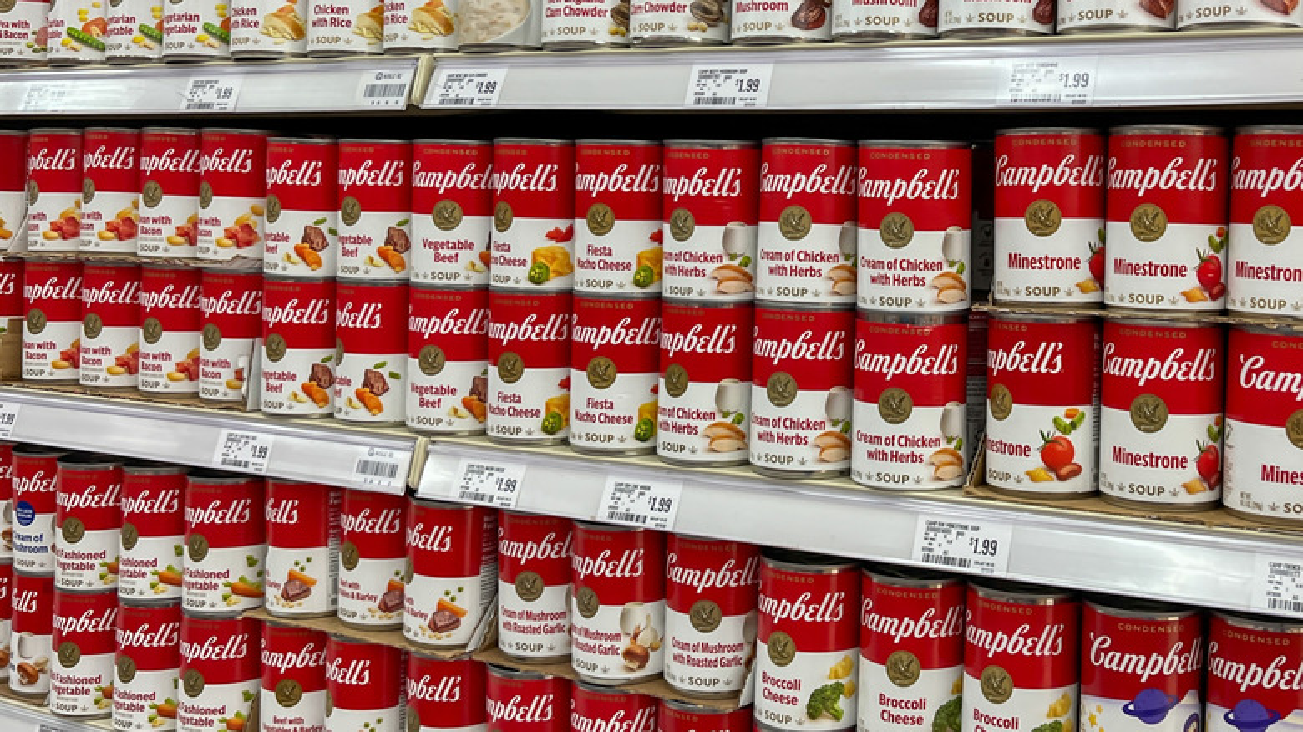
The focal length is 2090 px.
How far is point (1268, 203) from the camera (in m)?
1.103
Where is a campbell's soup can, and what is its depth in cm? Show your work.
Pixel: (1161, 413)
Edge pixels: (1161, 321), (1163, 507)
Size in the image = √((1163 - 1161)² + (507 - 321)²) = 186 px
True size ≈ 10.1 cm
Distance = focal length × true size / size in the image = 2090 × 10.1 / 186 = 113.5 cm
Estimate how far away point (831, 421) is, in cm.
123.5
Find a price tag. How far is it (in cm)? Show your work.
Pixel: (964, 545)
Edge pixels: (914, 538), (1008, 550)
Size in the image = √((1008 - 914)² + (550 - 538)²) = 95 px
True size ≈ 5.3 cm
Distance = focal length × true size / size in the image = 2090 × 5.3 / 95 = 116.6 cm
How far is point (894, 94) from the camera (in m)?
1.168
